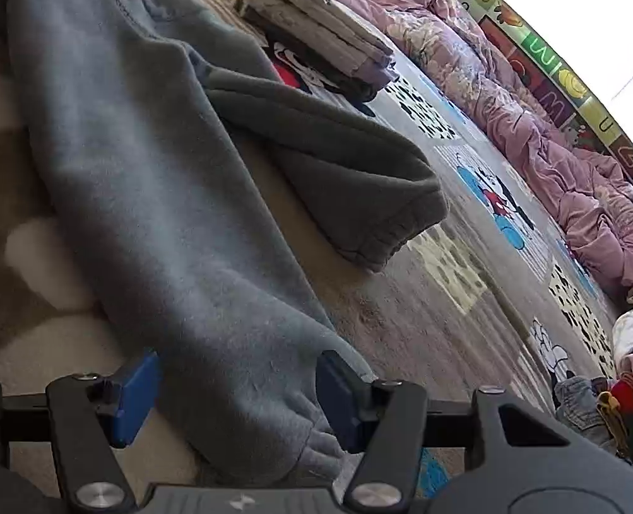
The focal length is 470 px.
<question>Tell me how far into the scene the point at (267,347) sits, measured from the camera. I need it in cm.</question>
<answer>Around 21.3 cm.</answer>
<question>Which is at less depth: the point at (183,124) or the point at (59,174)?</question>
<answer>The closer one is the point at (59,174).</answer>
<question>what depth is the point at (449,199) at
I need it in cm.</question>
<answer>Roughly 61.7 cm from the viewpoint.</answer>
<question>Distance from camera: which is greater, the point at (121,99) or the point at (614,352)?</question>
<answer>The farther one is the point at (614,352).</answer>
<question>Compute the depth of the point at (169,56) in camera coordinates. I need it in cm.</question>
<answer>I'd say 28.8 cm.</answer>
